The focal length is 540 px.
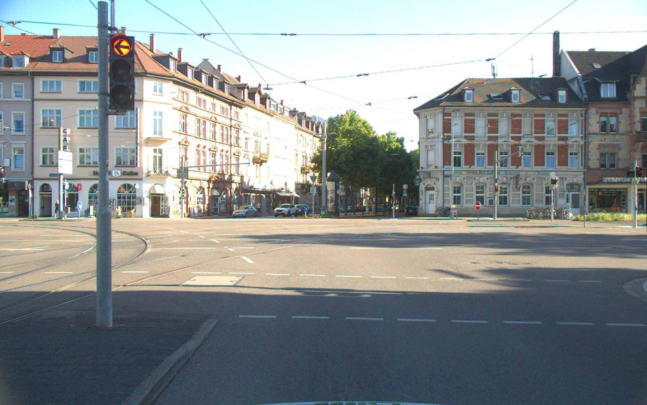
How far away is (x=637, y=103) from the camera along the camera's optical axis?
57.7 m

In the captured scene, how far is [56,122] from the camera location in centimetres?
5722

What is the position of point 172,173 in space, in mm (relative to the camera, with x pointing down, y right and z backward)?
(-2630, -16888, -58787)

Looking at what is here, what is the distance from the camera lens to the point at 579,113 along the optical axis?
191ft

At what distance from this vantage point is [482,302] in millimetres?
8271

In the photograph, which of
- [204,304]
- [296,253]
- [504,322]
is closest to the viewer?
[504,322]

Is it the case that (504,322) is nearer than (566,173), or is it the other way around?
(504,322)

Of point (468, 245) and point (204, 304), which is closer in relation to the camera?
point (204, 304)

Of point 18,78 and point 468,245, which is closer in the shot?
point 468,245

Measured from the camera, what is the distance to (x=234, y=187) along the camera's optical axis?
73712 millimetres

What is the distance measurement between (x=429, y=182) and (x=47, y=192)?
41.3 m

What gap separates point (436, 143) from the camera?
191 feet

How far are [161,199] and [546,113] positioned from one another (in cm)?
4232

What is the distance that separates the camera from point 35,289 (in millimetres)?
8738

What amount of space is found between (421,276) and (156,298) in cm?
527

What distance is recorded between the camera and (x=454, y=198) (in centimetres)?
5827

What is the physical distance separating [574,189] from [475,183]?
10742mm

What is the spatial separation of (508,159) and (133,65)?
5635 centimetres

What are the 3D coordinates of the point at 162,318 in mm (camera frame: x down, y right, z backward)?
(1392, -2042, -6672)

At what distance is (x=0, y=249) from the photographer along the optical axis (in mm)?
15528

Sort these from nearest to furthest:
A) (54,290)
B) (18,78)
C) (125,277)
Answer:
(54,290)
(125,277)
(18,78)

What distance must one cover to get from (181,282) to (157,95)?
52.3 metres

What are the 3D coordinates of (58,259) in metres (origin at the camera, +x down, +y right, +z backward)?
(1.39, -6.53, -13.14)
